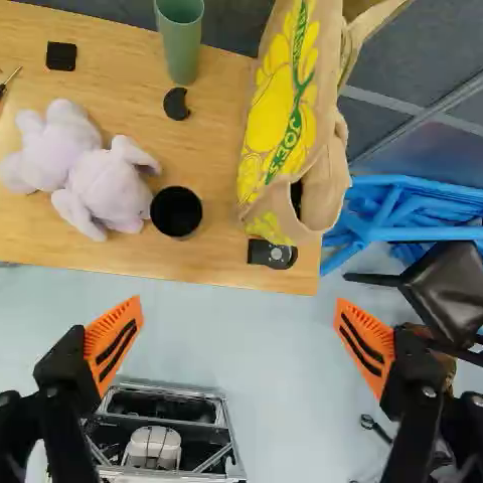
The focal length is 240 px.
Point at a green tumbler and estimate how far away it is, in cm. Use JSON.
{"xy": [178, 15], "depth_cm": 48.1}
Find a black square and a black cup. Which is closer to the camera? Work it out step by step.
Black square: at (61, 54), depth ≈ 53.5 cm
Black cup: at (169, 201), depth ≈ 46.5 cm
Comparison: 46.5 < 53.5
Closer: black cup
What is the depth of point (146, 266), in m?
0.550
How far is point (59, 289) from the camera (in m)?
1.126
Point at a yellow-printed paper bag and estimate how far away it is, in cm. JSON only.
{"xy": [310, 45], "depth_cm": 35.3}
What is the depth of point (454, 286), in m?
1.018
